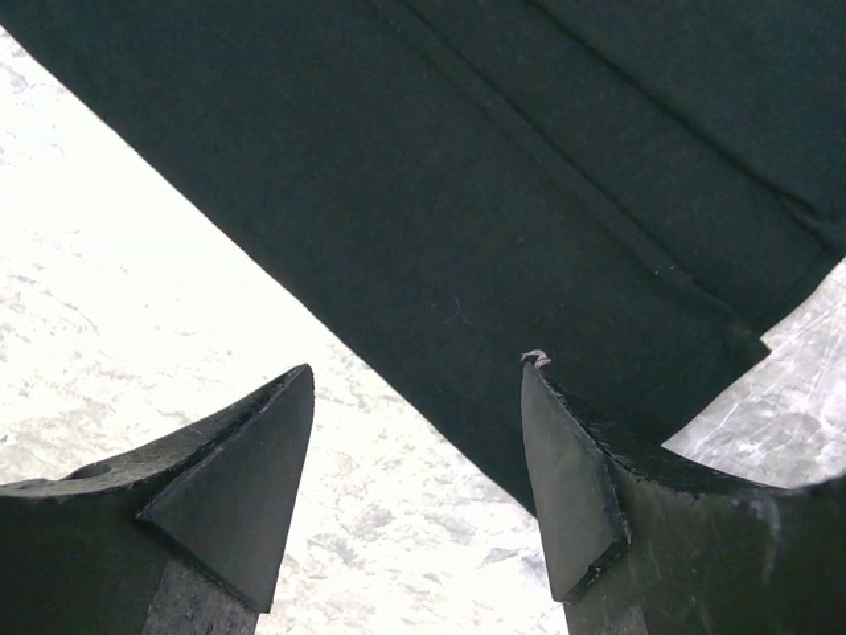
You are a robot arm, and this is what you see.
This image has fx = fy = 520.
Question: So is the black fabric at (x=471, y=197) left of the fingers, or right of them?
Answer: Right

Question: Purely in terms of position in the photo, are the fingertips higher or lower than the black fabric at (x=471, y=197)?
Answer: Lower

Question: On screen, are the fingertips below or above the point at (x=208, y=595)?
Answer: Above

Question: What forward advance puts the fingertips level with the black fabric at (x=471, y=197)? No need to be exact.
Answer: Approximately 116 mm

